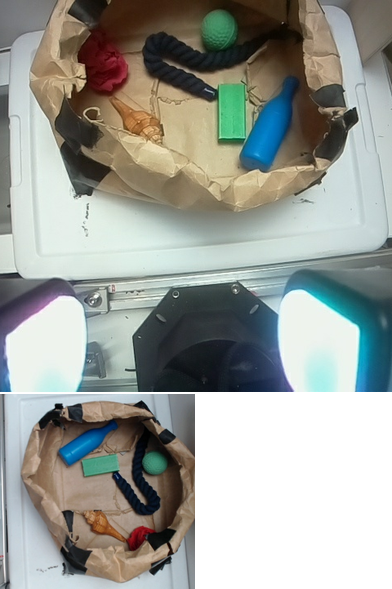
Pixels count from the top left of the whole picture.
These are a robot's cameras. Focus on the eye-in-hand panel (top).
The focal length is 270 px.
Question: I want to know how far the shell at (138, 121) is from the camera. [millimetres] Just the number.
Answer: 263

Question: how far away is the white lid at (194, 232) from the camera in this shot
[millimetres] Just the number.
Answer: 286

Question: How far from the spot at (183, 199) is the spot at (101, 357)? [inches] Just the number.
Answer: 8

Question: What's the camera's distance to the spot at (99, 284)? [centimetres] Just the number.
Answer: 28

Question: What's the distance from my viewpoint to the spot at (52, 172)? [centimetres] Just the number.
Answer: 28

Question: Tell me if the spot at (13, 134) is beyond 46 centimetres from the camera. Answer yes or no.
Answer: no

